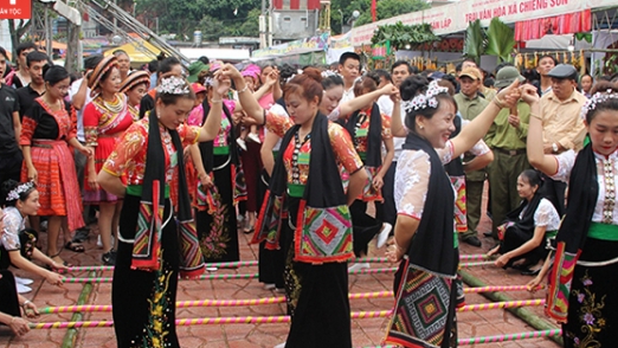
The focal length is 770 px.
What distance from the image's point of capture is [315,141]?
439cm

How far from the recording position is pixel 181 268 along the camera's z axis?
446cm

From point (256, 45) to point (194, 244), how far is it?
5831 centimetres

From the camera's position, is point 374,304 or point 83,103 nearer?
point 374,304

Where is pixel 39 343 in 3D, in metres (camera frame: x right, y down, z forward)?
(-1.78, 1.12, 5.05)

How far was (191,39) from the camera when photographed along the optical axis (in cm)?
6483

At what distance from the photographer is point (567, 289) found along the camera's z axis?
3797 mm

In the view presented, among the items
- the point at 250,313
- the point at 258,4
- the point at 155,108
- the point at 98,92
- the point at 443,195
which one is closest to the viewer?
the point at 443,195

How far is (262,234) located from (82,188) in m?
3.21

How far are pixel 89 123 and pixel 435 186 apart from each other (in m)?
4.32

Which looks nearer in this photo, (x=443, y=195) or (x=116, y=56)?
(x=443, y=195)

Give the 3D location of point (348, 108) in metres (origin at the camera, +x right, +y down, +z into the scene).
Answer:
(0.29, -0.47, 5.54)

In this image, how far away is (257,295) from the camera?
6139 mm

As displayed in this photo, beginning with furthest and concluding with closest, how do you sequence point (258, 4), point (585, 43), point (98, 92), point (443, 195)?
point (258, 4), point (585, 43), point (98, 92), point (443, 195)

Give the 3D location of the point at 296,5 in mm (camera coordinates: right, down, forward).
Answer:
(-1224, -16560, 75632)

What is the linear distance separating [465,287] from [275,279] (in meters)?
1.61

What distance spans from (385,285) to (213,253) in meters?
1.57

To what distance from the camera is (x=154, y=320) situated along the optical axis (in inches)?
167

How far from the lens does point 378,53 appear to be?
2154 cm

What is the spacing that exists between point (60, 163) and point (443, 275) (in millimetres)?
4554

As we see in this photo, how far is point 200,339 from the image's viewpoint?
515 centimetres

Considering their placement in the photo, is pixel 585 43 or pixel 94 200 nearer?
pixel 94 200

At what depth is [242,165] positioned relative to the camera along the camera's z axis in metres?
8.01
